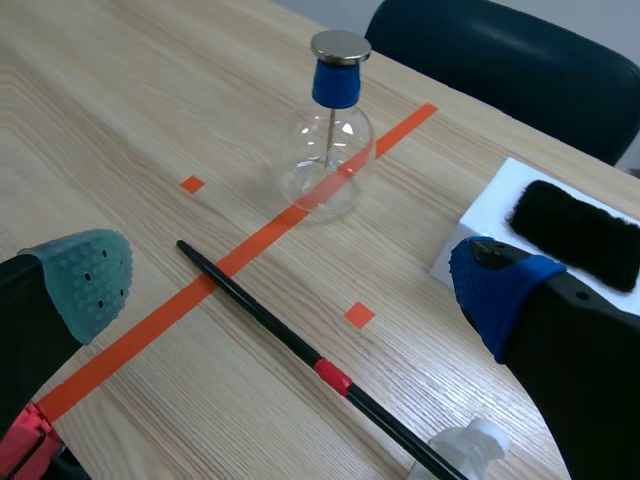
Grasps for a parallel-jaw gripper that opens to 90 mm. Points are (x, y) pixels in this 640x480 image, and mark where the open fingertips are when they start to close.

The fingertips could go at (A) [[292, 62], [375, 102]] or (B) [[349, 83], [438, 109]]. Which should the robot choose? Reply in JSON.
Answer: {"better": "A", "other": "finger_hits_object"}

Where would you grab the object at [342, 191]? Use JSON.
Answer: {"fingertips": [[283, 69], [384, 99]]}

